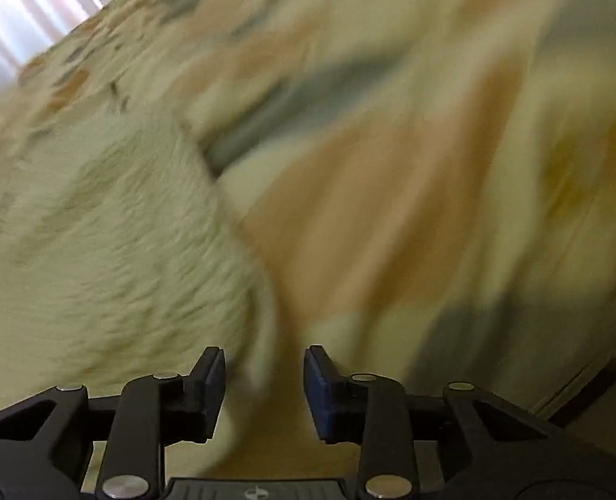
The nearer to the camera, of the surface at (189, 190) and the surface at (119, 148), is the surface at (189, 190).
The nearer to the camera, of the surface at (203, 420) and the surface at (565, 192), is the surface at (203, 420).
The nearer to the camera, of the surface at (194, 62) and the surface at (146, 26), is the surface at (194, 62).
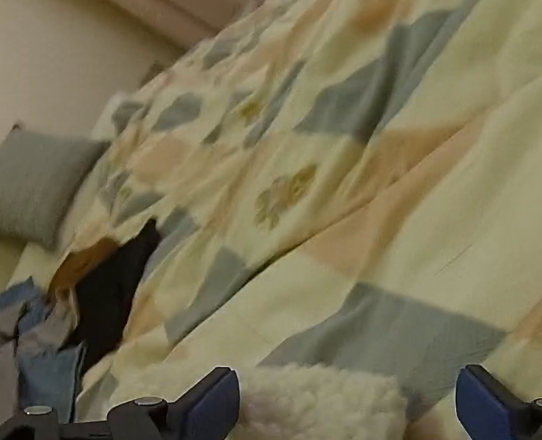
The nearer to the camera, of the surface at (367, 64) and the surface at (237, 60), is the surface at (367, 64).
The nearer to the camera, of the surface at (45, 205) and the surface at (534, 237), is the surface at (534, 237).
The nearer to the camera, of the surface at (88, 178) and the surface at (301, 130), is the surface at (301, 130).
